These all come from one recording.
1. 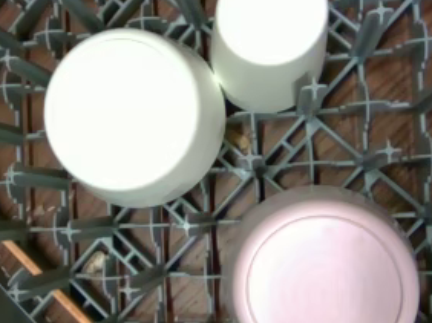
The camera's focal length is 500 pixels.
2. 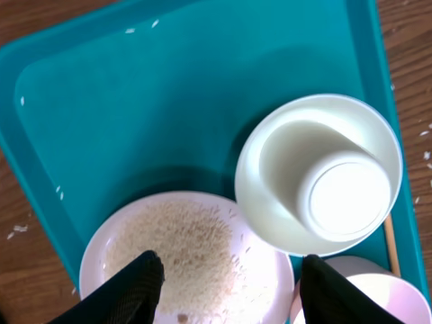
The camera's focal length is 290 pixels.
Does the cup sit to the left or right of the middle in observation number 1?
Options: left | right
left

